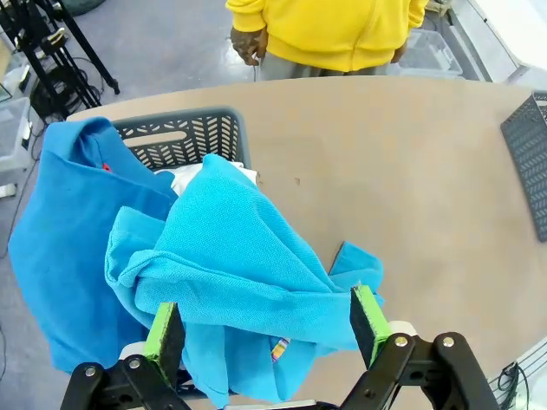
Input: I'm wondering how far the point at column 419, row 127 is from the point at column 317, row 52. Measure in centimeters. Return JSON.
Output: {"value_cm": 27.8}
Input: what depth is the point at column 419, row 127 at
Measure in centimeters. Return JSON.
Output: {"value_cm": 51.7}
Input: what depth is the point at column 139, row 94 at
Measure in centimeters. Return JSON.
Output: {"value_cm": 146.0}
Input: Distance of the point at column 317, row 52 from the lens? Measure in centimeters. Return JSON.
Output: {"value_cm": 62.6}
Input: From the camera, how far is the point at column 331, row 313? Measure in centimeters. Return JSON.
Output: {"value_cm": 25.1}
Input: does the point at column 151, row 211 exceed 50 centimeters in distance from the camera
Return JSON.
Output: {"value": false}
